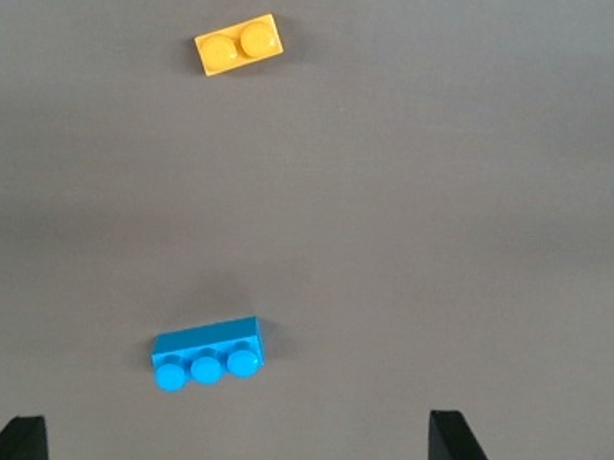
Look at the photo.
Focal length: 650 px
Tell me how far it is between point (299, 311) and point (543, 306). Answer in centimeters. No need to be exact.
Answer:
Best guess: 23 centimeters.
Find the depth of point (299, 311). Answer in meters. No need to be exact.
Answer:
0.61 meters or so.
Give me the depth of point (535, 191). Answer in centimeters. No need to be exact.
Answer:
Somewhere near 59 centimeters.
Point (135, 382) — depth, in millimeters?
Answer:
Roughly 617 millimeters.
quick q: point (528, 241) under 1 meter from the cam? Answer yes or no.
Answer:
Yes
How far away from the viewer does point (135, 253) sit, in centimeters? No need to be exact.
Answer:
I'd say 57 centimeters.
